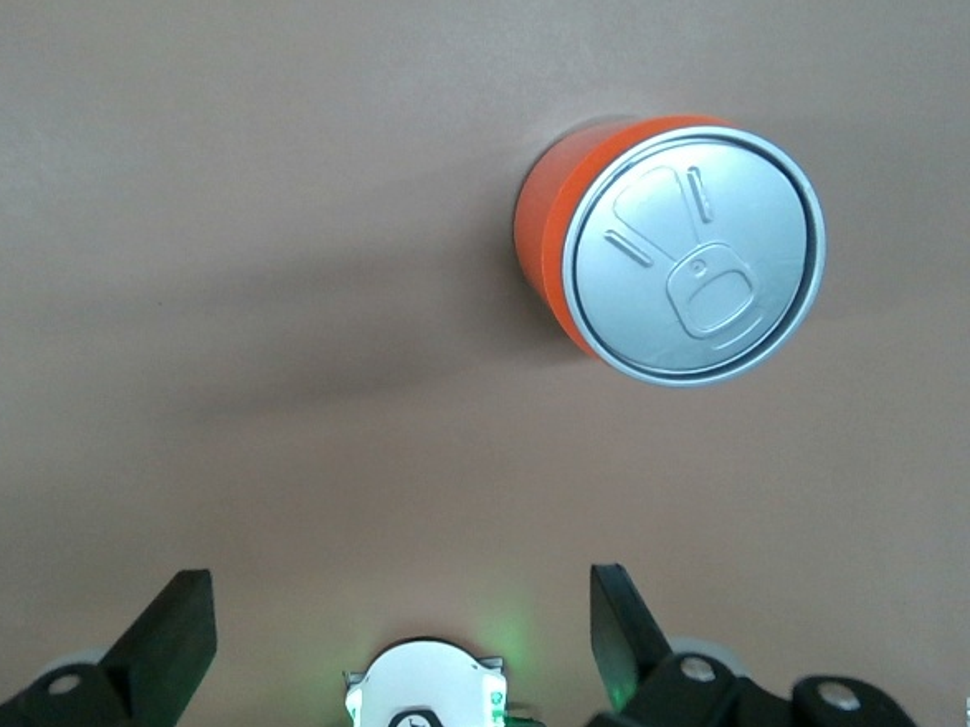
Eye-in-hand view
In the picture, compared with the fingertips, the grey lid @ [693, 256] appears higher.
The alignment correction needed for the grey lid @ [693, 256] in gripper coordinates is 167 mm right and 86 mm up.
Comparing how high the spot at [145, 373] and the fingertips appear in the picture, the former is higher.
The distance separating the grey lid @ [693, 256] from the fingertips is 307 mm.
